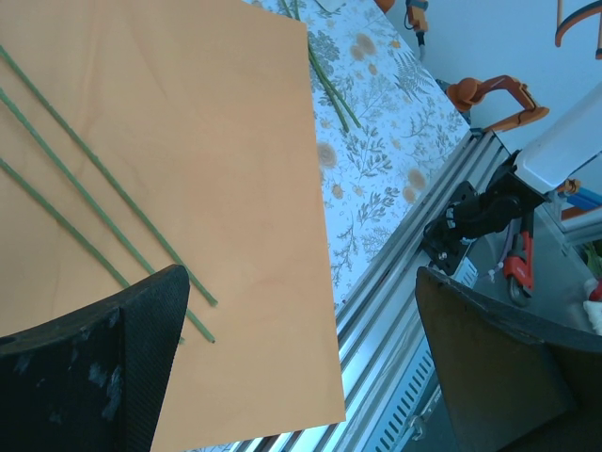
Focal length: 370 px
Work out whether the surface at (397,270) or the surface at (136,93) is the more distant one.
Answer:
The surface at (397,270).
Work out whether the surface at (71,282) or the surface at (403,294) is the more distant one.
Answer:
The surface at (403,294).
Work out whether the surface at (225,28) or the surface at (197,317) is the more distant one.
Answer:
The surface at (225,28).
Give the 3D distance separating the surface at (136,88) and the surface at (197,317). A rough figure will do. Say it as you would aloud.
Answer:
Twenty-five centimetres.
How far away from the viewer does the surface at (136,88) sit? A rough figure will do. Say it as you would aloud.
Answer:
Forty centimetres.
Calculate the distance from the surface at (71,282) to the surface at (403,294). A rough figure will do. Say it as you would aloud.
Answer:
Thirty-nine centimetres.
